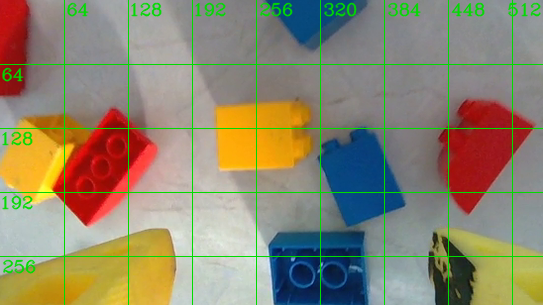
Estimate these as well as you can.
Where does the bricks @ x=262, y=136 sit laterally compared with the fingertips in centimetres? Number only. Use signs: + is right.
-1.8
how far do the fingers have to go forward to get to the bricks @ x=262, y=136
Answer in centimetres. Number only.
9.2
